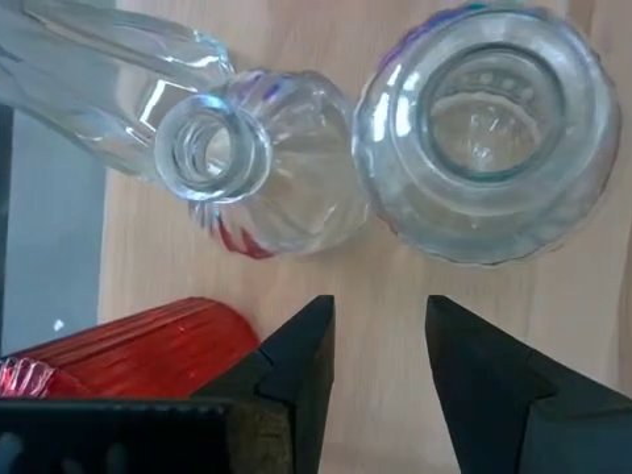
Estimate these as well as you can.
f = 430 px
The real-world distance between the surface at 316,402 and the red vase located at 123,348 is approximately 3.4 inches.
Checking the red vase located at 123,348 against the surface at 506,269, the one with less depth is the red vase located at 123,348.
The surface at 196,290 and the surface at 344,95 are 4.2 inches apart.
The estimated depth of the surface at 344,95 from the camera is 6.8 inches.
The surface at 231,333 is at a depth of 7.0 inches.
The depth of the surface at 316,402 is 3.0 inches.
